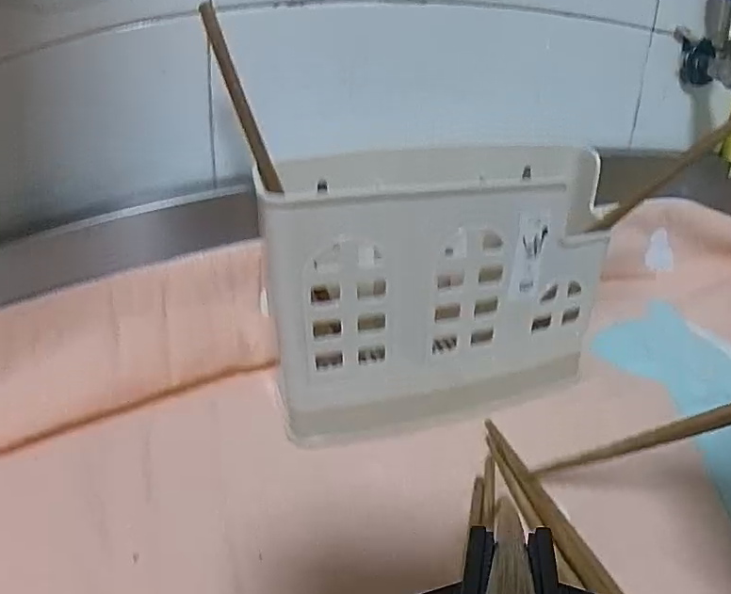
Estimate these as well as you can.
Need depth of point (654, 215) from the camera. Tell me briefly.
Depth: 44.5 cm.

What's the camera's distance to point (67, 461)? Tell me briefly.
Somewhere near 30.5 cm.

Can you tell how far point (464, 132) is from the camera? Answer in a sentence.
It's roughly 39.8 cm from the lens.

What's the range from the camera to point (269, 7)? Tell me briefly.
About 31.8 cm from the camera.

